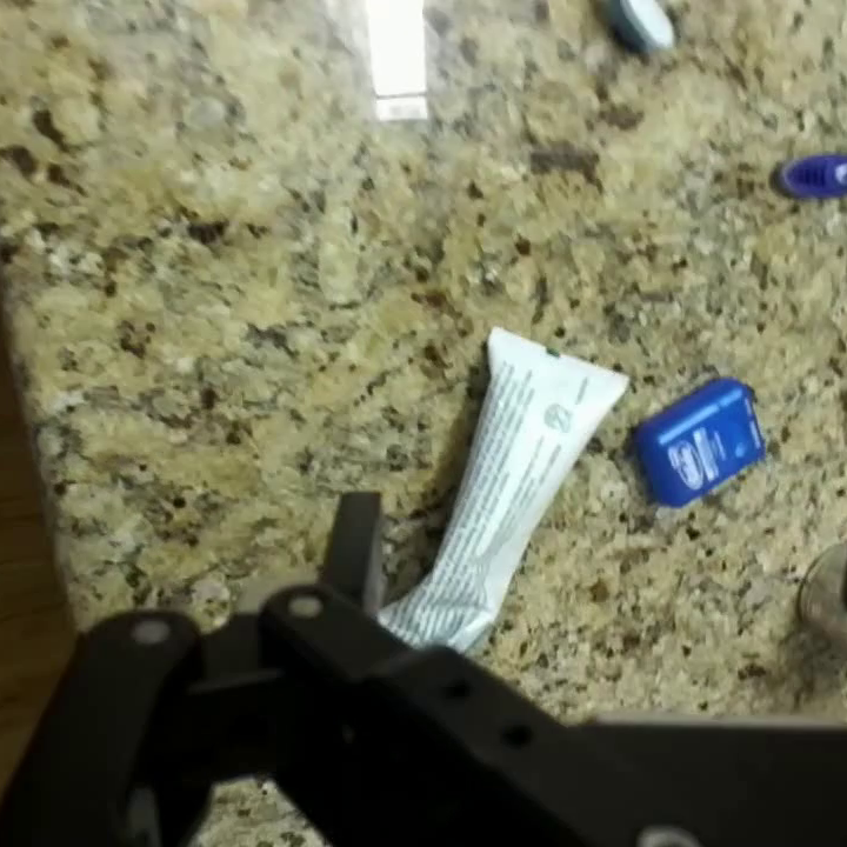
Operator: I'd like to know the width of the blue floss box. No need to be exact. Reply in plain English.
Robot: To fit around the blue floss box, the fingers should spread 6 cm.
Operator: Please report the distance between the lens and the blue floss box. No need to be exact. Reply in plain English.
Robot: The depth of the blue floss box is 36 cm.
